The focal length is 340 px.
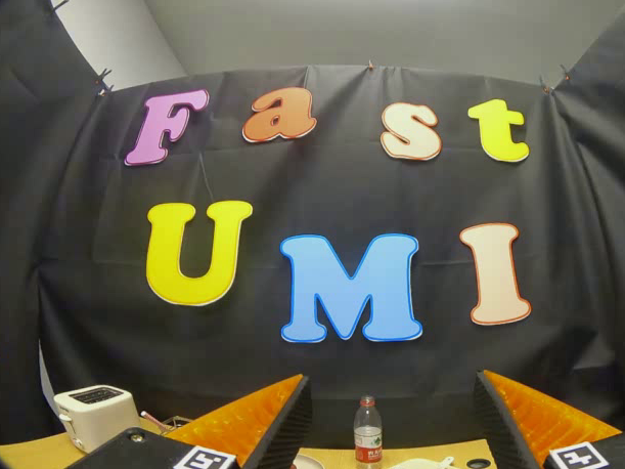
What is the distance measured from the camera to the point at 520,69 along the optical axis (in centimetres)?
184.1

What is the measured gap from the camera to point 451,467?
492 mm

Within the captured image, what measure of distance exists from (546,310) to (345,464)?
27.17 inches

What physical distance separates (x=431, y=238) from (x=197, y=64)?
9.172ft

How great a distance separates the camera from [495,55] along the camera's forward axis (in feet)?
5.966

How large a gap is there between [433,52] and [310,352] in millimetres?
2398

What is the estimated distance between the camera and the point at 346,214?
2.846ft

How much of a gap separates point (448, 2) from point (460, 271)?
2.113 m

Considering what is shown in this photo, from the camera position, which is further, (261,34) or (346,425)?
(261,34)

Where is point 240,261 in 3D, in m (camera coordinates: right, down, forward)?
(-0.194, 0.080, 0.866)

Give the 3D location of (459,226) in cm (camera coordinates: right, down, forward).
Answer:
(38.7, -2.5, 80.7)

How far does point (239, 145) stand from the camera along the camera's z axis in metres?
0.990

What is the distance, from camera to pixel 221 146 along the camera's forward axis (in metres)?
0.999

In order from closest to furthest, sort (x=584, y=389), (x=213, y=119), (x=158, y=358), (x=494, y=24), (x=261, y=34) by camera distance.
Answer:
(x=584, y=389) → (x=158, y=358) → (x=213, y=119) → (x=494, y=24) → (x=261, y=34)

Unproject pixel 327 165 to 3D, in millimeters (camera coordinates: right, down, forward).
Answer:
(39, -223, 925)

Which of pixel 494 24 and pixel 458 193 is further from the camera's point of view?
pixel 494 24

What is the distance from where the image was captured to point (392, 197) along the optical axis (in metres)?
0.864

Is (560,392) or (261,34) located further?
(261,34)

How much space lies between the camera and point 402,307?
76.9 centimetres

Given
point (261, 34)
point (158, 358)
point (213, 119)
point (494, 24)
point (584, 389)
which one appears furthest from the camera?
point (261, 34)

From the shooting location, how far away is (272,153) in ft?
3.161

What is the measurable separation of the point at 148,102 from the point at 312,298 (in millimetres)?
1080

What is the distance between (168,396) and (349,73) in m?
1.323
